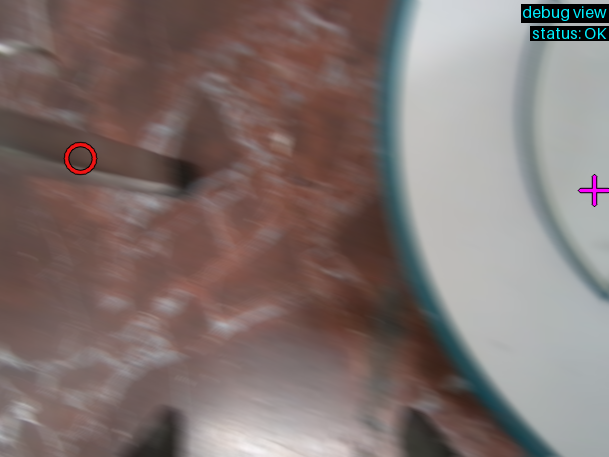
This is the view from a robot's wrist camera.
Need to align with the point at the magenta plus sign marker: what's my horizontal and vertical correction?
Right: 3.2 inches / up: 2.3 inches
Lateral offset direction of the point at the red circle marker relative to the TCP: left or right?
Left
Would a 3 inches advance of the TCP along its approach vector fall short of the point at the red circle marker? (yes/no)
No
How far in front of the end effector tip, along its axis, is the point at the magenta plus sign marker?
Approximately 0.7 inches
